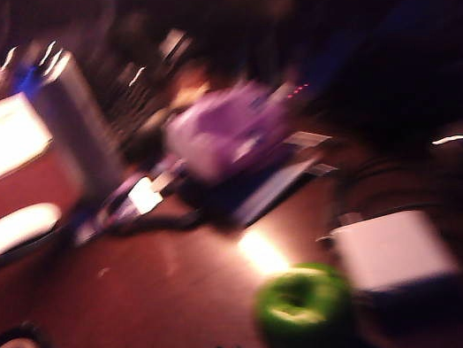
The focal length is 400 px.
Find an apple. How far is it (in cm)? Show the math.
Pixel: (304, 305)
Opposite edges: (257, 321), (351, 312)
Apparent size = sqrt((351 - 257)^2 + (321 - 312)^2) = 94 px
Actual size ≈ 6.8 cm
Distance from the camera = focal length * actual size / apparent size = 400 * 6.8 / 94 = 28.9 cm
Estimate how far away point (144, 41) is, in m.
0.79
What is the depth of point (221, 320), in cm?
37.1
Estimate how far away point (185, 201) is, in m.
0.52
